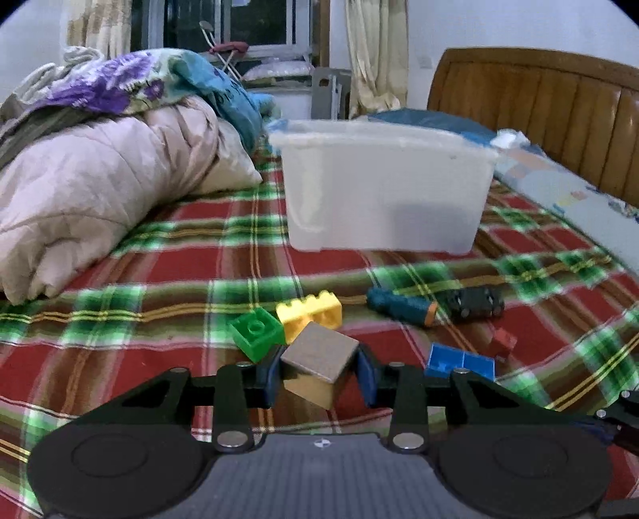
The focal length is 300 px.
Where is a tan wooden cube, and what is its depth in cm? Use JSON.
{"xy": [319, 361], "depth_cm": 12.2}
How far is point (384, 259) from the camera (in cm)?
33.1
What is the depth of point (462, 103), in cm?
117.5
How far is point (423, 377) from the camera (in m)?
0.091
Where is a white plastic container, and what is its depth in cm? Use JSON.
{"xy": [383, 199], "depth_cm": 31.4}
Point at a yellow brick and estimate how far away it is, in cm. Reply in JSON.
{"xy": [312, 311], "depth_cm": 22.8}
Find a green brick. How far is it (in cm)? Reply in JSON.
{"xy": [255, 333], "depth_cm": 21.3}
